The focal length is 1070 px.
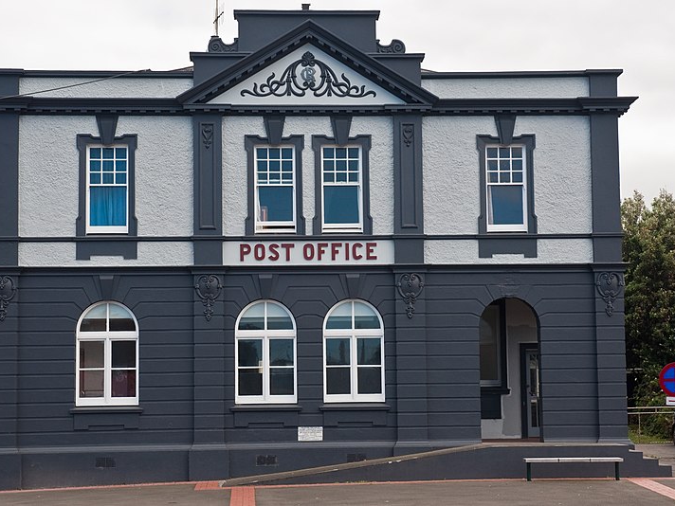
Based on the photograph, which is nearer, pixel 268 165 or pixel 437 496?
pixel 437 496

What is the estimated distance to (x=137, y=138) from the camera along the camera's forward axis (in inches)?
882

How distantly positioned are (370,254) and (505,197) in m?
3.19

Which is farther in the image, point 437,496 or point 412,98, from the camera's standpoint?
point 412,98

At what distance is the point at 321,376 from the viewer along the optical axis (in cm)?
2220

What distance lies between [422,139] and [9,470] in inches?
427

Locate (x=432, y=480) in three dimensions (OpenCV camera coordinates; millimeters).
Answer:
(1892, 4528, 21153)

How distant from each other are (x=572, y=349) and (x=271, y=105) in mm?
8139

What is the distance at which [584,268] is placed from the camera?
2246cm

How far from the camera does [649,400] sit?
36606 mm

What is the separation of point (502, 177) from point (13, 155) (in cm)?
1030

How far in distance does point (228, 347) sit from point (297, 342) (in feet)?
4.73

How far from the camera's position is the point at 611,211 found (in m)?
22.6

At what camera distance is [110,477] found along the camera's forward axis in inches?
847

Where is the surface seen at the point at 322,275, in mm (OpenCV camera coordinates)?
(-308, 467, 22344)

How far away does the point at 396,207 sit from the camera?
22.4 metres

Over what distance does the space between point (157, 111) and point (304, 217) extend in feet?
12.5

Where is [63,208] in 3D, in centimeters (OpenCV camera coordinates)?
(-572, -92, 2220)

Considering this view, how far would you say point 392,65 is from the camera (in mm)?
22748

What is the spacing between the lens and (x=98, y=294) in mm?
22056

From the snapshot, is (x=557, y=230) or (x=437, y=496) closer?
(x=437, y=496)
